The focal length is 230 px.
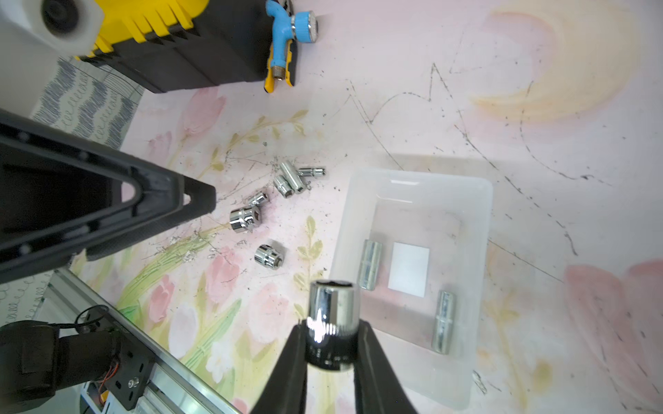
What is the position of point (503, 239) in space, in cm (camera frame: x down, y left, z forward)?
(3.3, -16.5, 21.8)

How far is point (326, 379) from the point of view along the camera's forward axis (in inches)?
9.73

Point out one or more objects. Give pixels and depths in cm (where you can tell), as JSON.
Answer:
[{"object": "short chrome socket", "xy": [331, 315], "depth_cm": 8.1}, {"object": "storage box", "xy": [358, 201]}]

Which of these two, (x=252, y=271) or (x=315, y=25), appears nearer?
(x=252, y=271)

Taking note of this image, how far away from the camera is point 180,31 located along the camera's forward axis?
12.11 inches

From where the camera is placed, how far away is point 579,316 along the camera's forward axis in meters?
0.186

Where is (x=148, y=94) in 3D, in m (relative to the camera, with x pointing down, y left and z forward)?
(-0.242, 0.434, 0.560)

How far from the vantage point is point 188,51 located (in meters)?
0.367

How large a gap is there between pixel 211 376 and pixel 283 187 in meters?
0.248

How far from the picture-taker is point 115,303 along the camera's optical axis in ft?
1.362

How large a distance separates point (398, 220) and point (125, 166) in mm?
232

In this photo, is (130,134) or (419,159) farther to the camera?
(130,134)

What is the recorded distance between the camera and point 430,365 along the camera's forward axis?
0.214 m

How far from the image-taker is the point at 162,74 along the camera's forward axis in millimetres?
447

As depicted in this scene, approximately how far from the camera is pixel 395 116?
11.51 inches

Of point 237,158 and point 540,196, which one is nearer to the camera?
point 540,196

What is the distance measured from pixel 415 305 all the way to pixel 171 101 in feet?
1.954

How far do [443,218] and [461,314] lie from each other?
85 mm
